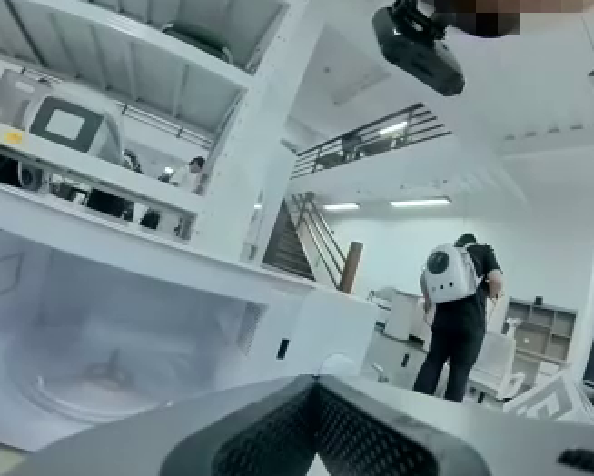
- Point to the turntable, then give the depth in meters.
= (x=106, y=371), 0.3 metres
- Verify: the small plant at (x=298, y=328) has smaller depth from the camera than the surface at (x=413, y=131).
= Not in frame.
- Which sits closer to the camera, the surface at (x=514, y=151) or the surface at (x=496, y=376), in this frame?
= surface at (x=496, y=376)
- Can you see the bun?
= Nope.
